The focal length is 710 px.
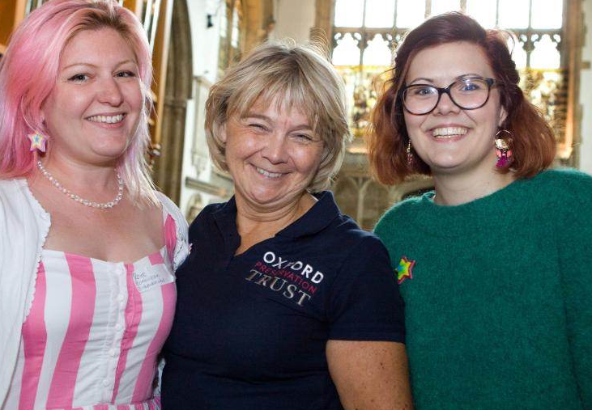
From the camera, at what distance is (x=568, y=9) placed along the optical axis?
13978mm

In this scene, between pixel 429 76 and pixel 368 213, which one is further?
pixel 368 213

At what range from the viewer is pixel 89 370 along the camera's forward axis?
1416 mm

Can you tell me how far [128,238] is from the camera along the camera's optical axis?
5.17 feet

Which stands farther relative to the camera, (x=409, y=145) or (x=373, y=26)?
(x=373, y=26)

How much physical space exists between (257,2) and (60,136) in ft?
42.7

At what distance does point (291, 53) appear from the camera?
1.62 metres

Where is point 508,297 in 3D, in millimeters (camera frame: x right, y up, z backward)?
(411, -180, -1406)

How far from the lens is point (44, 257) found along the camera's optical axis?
1372 mm

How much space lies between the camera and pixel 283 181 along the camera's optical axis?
5.32 ft

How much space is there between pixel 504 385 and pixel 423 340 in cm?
18

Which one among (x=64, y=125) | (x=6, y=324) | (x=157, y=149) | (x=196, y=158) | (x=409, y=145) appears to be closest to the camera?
(x=6, y=324)

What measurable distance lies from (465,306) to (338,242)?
11.2 inches

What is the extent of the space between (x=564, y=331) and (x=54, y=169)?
1.11 m

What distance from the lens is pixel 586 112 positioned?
13.5 m

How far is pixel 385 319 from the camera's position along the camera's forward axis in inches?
55.5

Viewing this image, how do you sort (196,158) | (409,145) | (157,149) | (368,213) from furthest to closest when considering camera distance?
(368,213), (196,158), (157,149), (409,145)

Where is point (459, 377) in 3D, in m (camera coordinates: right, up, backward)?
(0.32, -0.34, -1.44)

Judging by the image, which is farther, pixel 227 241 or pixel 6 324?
pixel 227 241

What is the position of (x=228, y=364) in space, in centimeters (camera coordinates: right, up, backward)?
(-13, -32, -142)

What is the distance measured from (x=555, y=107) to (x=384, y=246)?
13026mm

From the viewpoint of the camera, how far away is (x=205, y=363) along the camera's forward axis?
1.46m

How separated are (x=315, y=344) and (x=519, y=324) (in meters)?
0.39
